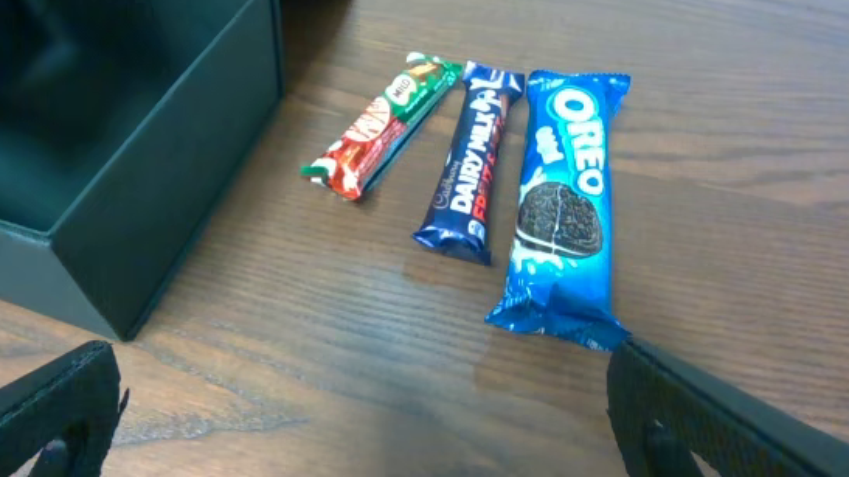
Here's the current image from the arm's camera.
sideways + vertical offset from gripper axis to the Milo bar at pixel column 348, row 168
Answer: 0.2 inches to the left and 0.9 inches down
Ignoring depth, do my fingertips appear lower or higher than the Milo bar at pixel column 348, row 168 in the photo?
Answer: lower
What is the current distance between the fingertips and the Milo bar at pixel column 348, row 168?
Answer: 6.7 inches
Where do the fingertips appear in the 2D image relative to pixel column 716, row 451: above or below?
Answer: above
